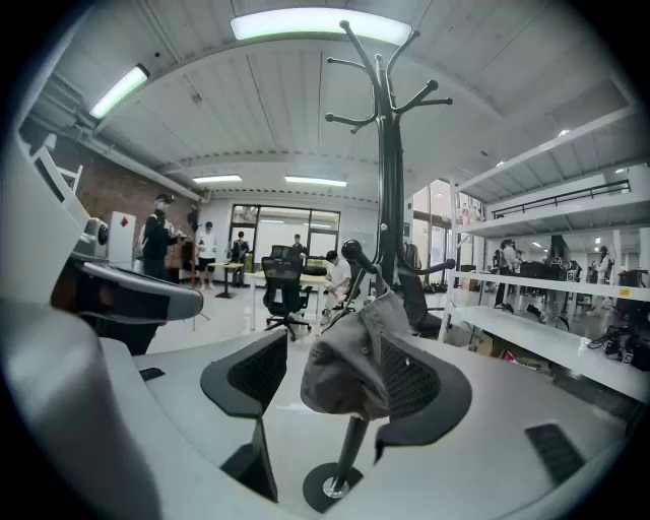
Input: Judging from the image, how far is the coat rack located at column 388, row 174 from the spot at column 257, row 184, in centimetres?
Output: 421.0 centimetres
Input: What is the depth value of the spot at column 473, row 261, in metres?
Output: 3.764 metres from the camera.
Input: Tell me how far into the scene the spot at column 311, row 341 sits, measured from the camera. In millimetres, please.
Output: Estimated at 1750 millimetres.
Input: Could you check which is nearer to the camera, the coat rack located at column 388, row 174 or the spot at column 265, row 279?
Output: Pretty sure it's the coat rack located at column 388, row 174.
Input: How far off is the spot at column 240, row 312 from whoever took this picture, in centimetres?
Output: It's 231.8 centimetres away.
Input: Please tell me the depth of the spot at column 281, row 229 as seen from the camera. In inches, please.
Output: Depth: 160.9 inches.
